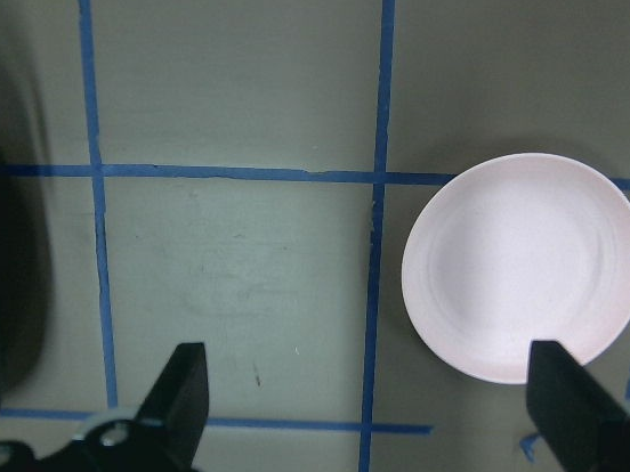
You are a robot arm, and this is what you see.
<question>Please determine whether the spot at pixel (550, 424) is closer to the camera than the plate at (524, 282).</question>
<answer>yes</answer>
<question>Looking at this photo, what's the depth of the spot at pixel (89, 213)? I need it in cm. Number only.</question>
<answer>46.1</answer>
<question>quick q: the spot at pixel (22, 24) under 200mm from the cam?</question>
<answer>no</answer>
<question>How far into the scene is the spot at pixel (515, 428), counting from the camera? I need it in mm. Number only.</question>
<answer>494</answer>
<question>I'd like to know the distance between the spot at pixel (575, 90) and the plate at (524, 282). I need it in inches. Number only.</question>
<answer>6.4</answer>
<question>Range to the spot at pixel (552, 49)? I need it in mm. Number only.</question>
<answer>411</answer>
